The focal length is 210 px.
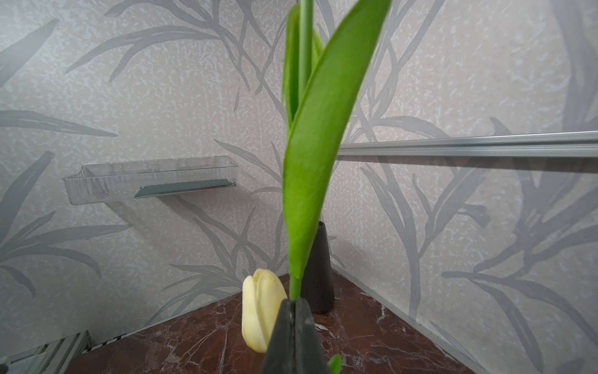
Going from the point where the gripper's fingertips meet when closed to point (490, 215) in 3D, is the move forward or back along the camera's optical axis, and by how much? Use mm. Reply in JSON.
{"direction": "forward", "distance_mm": 275}

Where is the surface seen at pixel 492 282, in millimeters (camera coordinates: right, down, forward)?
(364, 159, 379)

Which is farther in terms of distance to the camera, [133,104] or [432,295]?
[133,104]

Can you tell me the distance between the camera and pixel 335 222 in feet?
2.49

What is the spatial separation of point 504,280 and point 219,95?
2.531 feet

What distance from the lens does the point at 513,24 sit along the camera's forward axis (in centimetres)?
31.2

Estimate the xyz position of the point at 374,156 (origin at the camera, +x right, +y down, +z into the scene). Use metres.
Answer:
(0.224, -0.080, 0.564)

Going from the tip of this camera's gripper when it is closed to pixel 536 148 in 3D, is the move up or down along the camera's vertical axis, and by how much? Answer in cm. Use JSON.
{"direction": "up", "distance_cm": 10.1}

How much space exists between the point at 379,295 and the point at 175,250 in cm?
62.0

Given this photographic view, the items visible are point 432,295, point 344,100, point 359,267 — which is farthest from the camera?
point 359,267

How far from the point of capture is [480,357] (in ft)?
1.34

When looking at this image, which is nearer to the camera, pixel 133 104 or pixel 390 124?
pixel 390 124

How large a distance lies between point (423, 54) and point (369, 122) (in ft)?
0.57

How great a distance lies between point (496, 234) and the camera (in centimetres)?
36.6

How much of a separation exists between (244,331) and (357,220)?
1.900 feet

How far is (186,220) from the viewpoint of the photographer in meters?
0.64

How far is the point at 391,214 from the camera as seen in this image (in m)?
0.55

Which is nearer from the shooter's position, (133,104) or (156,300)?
(133,104)

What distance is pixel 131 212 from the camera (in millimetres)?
578

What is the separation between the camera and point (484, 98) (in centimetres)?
35.2

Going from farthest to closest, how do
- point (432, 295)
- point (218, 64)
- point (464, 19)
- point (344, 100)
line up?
1. point (218, 64)
2. point (432, 295)
3. point (464, 19)
4. point (344, 100)

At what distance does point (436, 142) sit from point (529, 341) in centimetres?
34.2

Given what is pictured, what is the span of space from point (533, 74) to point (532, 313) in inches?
13.60

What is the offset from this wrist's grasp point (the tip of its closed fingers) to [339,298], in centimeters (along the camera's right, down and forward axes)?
(13.6, 24.0, 49.8)

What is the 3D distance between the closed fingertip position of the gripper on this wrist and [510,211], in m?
0.44

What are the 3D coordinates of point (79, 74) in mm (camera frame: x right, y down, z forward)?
(-500, -253, 496)

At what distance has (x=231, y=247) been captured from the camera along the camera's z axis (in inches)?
28.25
